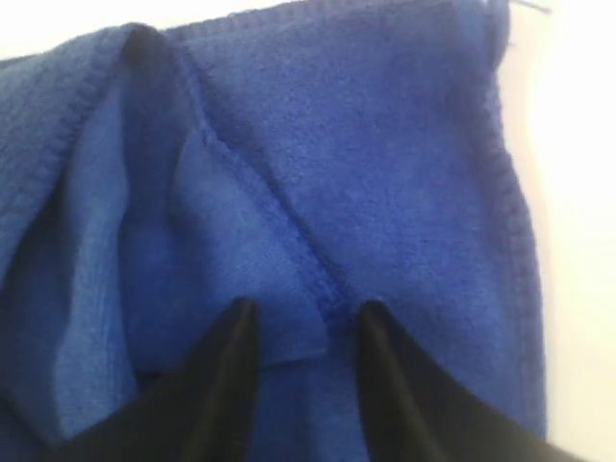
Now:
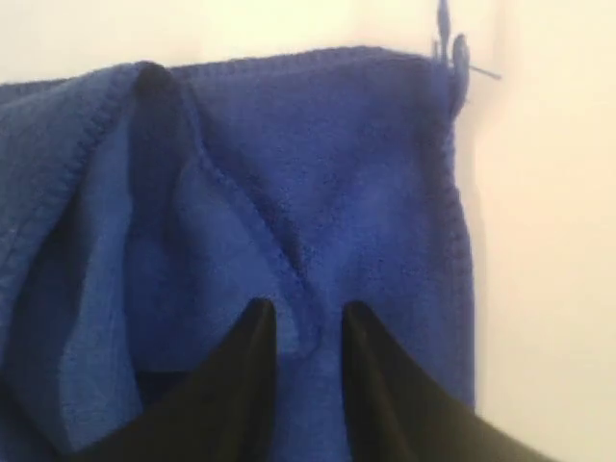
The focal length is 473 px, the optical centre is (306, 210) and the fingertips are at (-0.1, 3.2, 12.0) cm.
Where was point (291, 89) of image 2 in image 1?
[298, 42]
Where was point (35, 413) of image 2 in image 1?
[33, 424]
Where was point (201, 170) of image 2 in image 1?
[205, 146]
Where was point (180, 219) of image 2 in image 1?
[183, 203]
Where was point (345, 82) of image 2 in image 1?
[361, 31]
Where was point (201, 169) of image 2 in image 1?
[205, 144]
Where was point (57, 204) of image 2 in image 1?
[39, 191]
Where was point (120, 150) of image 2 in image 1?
[112, 126]
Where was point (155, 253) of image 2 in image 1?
[159, 243]
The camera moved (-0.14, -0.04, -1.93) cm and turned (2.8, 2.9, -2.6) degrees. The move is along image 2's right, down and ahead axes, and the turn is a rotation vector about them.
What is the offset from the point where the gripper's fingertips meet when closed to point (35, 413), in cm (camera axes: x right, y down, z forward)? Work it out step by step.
In image 1: (33, 424)
Lens distortion: small
With the camera's turn undone = (33, 424) rotated by (-2.8, -2.9, 2.6) degrees = (-18, 446)
Shift in x = -18 - 35 = -53 px
Pixels from centre = -18 - 306 = -324 px
Depth = (focal length * move right - pixels from centre * move ahead) / shift = (473 * (-0.14) - (-324) * (-1.93)) / (-53) = (-66.22 - 625.32) / (-53) = -691.54 / (-53) = 13.0 cm
Right of the camera = (x - centre x) * depth / focal length = (35 - 306) * 13.0 / 473 = -7.4 cm
Down from the camera = (y - centre y) * depth / focal length = (413 - 210) * 13.0 / 473 = 5.6 cm
Offset = (right, down, depth) - fingertips = (-7.4, 5.6, 13.0) - (-0.1, 3.2, 12.0) = (-7.3, 2.4, 1.0) cm
Would the fingertips close on that exact spot? no
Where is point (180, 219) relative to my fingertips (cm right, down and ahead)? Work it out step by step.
In image 1: (183, 203)
Lens distortion: small
With the camera's turn undone = (183, 203) rotated by (-2.8, -2.9, 2.6) degrees = (157, 220)
Shift in x = 157 - 180 = -23 px
Pixels from centre = 157 - 306 = -149 px
Depth = (focal length * move right - pixels from centre * move ahead) / shift = (473 * (-0.14) - (-149) * (-1.93)) / (-23) = (-66.22 - 287.57) / (-23) = -353.79 / (-23) = 15.4 cm
Right of the camera = (x - centre x) * depth / focal length = (180 - 306) * 15.4 / 473 = -4.1 cm
Down from the camera = (y - centre y) * depth / focal length = (219 - 210) * 15.4 / 473 = 0.3 cm
Offset = (right, down, depth) - fingertips = (-4.1, 0.3, 15.4) - (-0.1, 3.2, 12.0) = (-4.0, -2.9, 3.4) cm
Would the fingertips close on that exact spot? no
